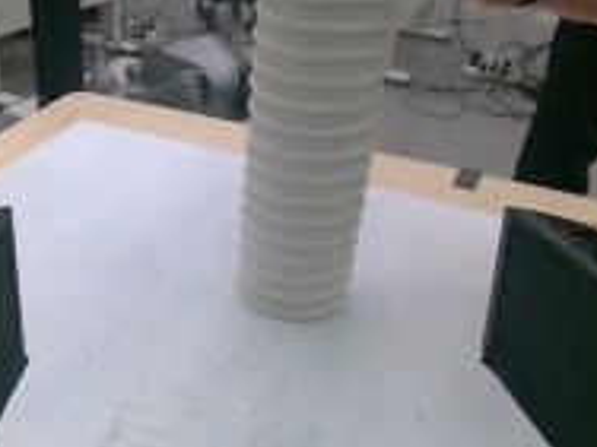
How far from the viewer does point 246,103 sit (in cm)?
217.0

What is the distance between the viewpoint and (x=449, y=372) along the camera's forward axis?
43.5 cm

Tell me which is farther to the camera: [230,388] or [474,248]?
[474,248]

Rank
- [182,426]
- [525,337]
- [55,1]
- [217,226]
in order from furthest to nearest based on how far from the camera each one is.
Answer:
[55,1] > [217,226] > [182,426] > [525,337]

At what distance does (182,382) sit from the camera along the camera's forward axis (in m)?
0.393

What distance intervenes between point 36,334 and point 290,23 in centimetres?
23.9

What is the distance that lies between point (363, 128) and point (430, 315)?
0.152 m

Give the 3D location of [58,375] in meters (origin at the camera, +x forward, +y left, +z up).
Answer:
(0.383, 0.139, -0.089)

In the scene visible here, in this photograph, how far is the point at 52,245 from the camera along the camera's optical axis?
496 millimetres

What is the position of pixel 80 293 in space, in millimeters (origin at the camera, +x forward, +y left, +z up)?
(452, 148, -47)

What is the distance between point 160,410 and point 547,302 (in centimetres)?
31.1

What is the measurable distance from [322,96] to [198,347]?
6.62 inches

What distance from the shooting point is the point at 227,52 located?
84.20 inches

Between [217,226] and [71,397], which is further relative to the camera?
[217,226]

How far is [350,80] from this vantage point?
1.250 ft

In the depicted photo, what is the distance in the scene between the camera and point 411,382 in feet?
1.385

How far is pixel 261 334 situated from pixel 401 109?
2.296 meters

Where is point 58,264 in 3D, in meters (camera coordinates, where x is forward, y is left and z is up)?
(0.477, 0.172, -0.030)

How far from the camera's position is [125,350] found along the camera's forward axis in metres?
0.409

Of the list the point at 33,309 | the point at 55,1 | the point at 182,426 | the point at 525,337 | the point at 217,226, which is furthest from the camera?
the point at 55,1

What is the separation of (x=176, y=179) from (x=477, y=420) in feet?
1.087

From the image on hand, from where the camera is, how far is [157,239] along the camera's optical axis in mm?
520

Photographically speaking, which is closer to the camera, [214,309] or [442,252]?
[214,309]
